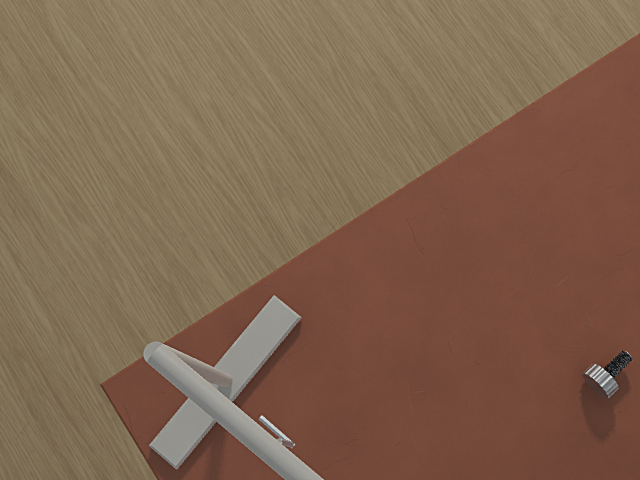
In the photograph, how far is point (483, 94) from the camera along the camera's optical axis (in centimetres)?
143.2

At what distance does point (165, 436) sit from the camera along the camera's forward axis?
2.295ft

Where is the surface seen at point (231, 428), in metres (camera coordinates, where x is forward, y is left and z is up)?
(0.387, 0.040, -0.085)

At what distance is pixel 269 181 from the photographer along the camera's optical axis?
140.0 centimetres

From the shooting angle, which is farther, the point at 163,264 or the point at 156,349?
the point at 163,264

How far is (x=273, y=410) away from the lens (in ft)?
2.348

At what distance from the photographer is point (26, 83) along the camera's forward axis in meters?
1.432

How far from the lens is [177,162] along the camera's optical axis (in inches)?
55.36

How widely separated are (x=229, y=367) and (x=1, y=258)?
0.796 meters

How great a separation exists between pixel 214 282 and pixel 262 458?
991 millimetres

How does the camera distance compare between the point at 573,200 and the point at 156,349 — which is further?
the point at 573,200

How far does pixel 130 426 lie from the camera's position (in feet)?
2.338

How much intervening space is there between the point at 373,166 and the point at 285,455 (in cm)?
104.9

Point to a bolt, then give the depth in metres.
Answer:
[606,375], 0.694 metres

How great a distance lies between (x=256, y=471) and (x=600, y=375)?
0.957 feet

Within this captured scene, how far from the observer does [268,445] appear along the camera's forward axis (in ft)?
1.263

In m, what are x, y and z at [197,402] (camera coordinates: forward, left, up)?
(0.391, 0.056, -0.074)

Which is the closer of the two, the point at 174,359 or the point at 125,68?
the point at 174,359
